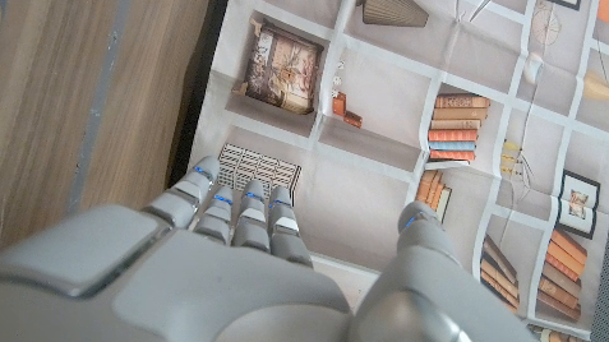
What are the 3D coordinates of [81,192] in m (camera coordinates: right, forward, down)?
(-0.200, 0.249, 0.018)

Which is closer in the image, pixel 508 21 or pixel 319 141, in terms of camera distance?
pixel 319 141

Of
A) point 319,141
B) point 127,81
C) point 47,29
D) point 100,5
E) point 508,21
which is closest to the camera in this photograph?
point 47,29

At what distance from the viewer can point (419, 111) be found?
531 millimetres

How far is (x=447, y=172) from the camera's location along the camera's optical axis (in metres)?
0.53

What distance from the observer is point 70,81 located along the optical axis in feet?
0.67

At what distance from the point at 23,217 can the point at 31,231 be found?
1.6cm

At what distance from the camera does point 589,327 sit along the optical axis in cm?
58.1

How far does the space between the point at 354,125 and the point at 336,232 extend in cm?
17.5

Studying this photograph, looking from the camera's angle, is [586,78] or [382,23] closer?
[382,23]

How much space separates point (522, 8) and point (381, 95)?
33.2 cm

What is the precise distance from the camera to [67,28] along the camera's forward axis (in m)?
0.19

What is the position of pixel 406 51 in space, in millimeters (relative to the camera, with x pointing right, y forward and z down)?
(186, 526, -201)

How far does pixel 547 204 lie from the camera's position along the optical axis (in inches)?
22.26

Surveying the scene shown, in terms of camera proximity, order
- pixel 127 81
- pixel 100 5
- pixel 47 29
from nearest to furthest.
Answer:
pixel 47 29 → pixel 100 5 → pixel 127 81

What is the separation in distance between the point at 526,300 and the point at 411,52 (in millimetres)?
497

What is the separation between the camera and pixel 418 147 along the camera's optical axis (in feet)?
1.71

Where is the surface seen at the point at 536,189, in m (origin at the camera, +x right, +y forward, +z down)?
(0.455, 0.563, 0.034)

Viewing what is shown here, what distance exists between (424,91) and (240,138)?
1.136 ft

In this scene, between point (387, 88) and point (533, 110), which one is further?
point (533, 110)

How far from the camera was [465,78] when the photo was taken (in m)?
0.54

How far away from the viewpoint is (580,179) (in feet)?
1.91

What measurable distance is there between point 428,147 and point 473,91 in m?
0.14
